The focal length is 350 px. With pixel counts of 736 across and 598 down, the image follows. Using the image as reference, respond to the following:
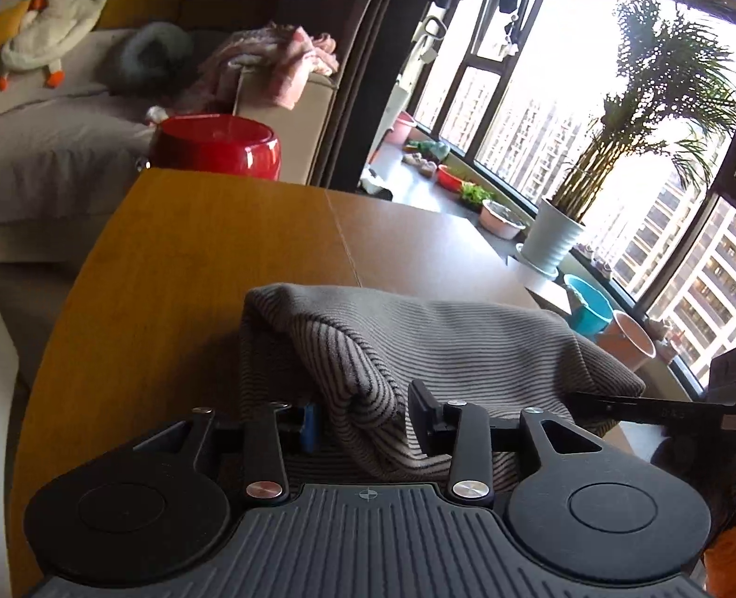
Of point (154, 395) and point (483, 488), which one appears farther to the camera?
point (154, 395)

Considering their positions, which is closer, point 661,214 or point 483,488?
point 483,488

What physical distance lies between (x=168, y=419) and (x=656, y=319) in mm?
2230

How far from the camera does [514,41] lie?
7.198 ft

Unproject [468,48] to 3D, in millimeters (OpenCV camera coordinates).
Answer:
(1021, -2544, 2800)

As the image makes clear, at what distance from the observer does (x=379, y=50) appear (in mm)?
1111

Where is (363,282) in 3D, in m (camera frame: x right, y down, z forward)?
(-0.005, -0.017, 0.362)

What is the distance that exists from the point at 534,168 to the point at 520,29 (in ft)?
4.28

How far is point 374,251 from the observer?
0.42m

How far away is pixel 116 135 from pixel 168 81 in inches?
19.35

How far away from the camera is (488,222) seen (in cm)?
222.9

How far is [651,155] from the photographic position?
141.9 cm

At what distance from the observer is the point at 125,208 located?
0.31m

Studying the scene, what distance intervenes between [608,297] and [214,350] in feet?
7.16

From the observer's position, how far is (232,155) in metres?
0.48

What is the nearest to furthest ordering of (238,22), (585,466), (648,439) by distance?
(585,466) → (238,22) → (648,439)

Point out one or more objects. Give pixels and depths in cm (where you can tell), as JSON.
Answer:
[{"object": "striped garment", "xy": [441, 341]}, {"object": "potted palm", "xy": [553, 238], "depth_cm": 173.6}, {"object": "wooden table", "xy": [202, 238], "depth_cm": 32.2}, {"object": "red pot", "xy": [216, 144], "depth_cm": 45.9}]

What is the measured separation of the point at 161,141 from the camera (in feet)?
1.45
